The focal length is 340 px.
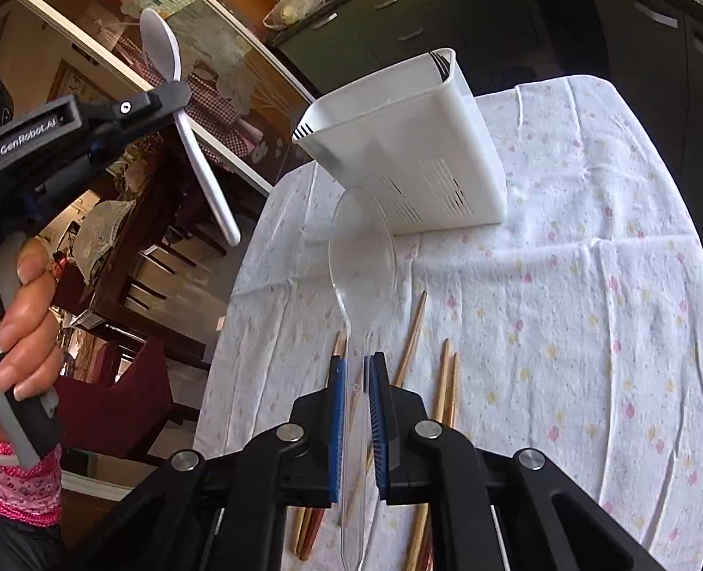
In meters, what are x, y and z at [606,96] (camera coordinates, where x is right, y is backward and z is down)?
(0.307, -0.267, -0.228)

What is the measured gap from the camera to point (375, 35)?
1404 millimetres

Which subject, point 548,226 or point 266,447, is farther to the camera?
point 548,226

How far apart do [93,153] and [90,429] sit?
158.2cm

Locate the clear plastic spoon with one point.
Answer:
(363, 254)

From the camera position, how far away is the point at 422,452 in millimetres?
73

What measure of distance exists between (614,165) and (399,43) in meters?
1.674

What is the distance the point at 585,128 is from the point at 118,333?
2.753 meters

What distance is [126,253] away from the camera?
5.247ft

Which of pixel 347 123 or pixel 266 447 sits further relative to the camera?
pixel 347 123

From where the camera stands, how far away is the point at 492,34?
1.287m

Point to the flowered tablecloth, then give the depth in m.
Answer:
[600, 341], 0.197 m

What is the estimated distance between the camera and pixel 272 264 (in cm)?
49.0

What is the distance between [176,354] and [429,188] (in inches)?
69.28

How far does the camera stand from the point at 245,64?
132.0cm

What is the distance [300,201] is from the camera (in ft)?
1.726

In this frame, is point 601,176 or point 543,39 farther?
point 543,39

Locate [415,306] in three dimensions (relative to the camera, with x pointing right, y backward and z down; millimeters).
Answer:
(60, -312, 20)

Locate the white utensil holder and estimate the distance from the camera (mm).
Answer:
(409,156), 245 mm

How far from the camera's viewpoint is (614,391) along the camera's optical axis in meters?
0.174
